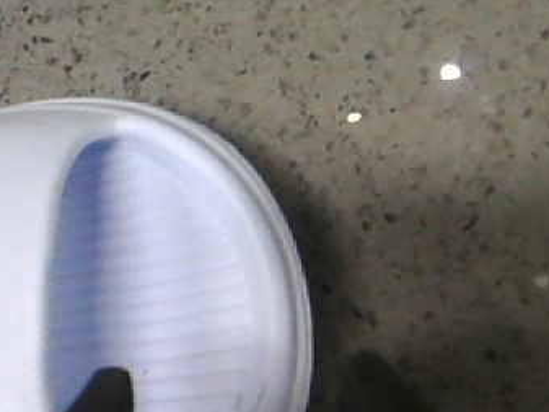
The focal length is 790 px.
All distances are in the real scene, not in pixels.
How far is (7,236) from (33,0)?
95mm

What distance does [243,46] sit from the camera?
206 mm

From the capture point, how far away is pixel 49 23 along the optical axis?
22.3 centimetres

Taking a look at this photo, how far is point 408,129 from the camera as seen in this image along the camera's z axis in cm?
18.9

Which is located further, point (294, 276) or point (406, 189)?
point (406, 189)

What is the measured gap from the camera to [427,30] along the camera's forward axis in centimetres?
19.5

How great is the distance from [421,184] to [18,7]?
0.127 metres

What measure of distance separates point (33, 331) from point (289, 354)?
49 mm

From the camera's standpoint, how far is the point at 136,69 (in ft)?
0.696

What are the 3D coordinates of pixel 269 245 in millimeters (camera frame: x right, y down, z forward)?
(-1, 8, 160)

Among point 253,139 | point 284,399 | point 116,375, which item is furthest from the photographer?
point 253,139

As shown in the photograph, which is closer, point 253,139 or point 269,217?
point 269,217

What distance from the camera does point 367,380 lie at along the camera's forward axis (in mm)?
104

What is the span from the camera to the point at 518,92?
186 mm

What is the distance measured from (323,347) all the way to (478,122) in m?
0.063

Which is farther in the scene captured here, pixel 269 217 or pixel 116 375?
pixel 269 217

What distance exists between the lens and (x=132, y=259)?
176mm

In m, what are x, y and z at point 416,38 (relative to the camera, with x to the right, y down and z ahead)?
(0.034, -0.041, 0.196)

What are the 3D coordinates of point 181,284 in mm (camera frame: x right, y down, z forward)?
(-20, 17, 171)

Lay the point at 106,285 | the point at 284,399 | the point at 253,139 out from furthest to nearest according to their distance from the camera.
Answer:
the point at 253,139 → the point at 106,285 → the point at 284,399

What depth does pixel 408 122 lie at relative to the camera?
0.623ft

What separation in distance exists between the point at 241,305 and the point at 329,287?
0.092 ft

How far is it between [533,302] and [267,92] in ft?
0.263
